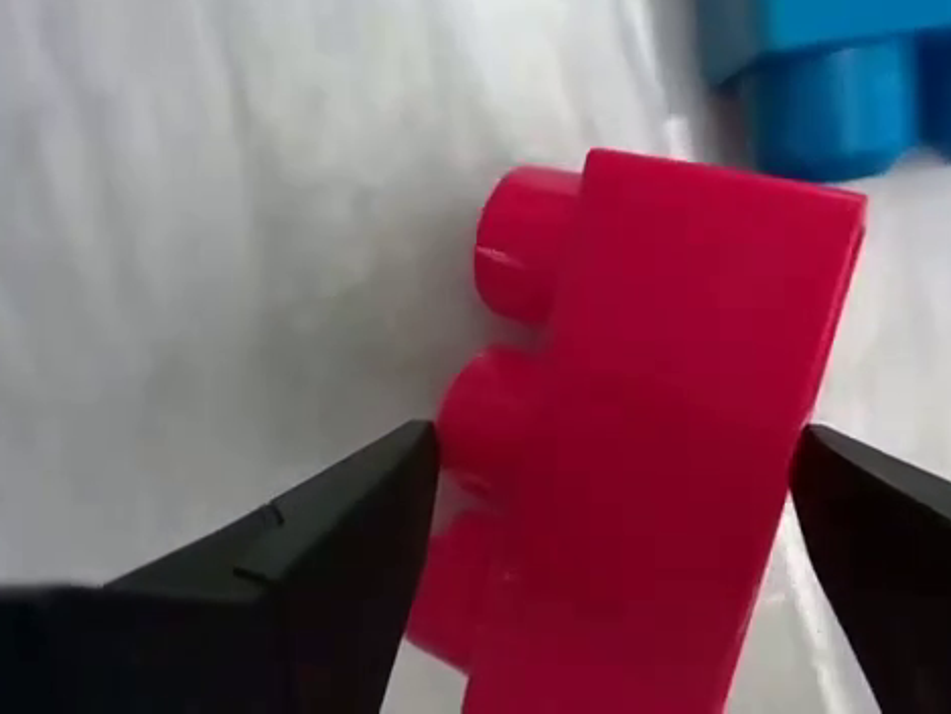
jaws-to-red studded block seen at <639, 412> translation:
right by 0.2 cm, up by 1.3 cm and back by 0.8 cm
